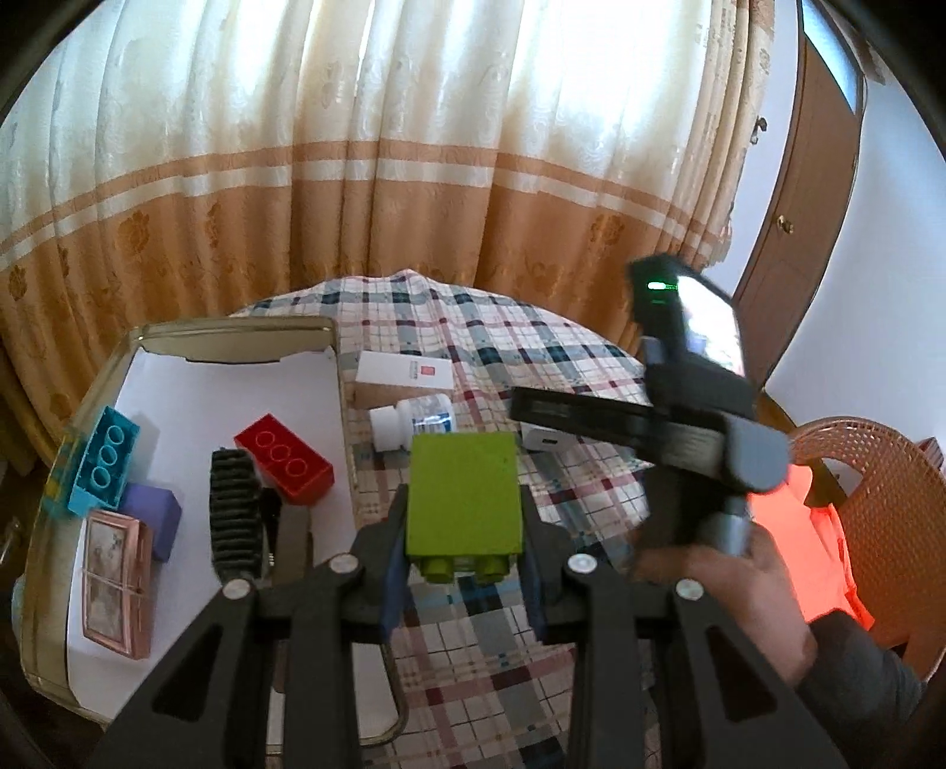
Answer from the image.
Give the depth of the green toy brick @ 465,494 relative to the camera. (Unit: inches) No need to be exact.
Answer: approximately 4in
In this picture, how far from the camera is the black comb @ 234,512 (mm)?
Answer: approximately 139mm
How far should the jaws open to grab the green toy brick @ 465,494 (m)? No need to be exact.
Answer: approximately 0.03m
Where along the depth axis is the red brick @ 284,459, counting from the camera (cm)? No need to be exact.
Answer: approximately 19cm
